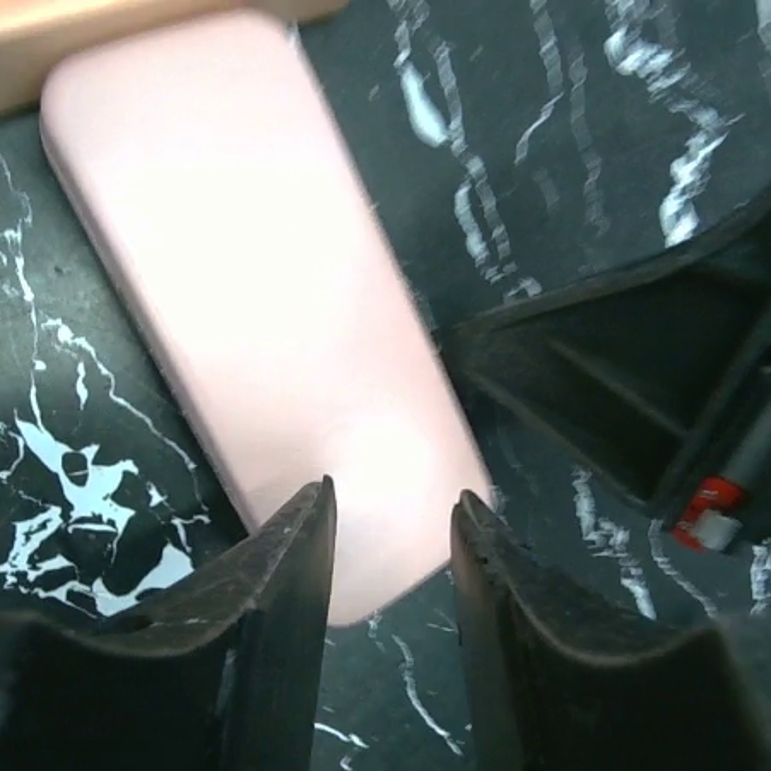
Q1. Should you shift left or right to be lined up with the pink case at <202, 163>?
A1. left

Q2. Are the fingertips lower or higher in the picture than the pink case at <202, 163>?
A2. lower

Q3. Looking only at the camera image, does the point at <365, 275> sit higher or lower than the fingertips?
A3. higher

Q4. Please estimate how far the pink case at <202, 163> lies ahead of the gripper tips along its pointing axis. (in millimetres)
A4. 72

